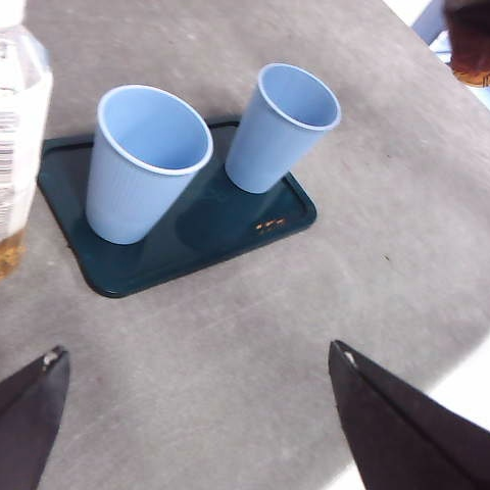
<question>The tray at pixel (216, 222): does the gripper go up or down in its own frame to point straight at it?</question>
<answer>Move the gripper down.</answer>
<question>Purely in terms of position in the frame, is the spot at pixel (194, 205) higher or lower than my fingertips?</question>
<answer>The spot at pixel (194, 205) is higher in the frame.</answer>
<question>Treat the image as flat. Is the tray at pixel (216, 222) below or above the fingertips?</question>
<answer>In the image, the tray at pixel (216, 222) is above the fingertips.</answer>
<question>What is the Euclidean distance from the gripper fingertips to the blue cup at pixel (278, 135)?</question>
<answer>Looks like 0.324 meters.</answer>
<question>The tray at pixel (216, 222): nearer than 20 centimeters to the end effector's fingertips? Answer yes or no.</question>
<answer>No.</answer>
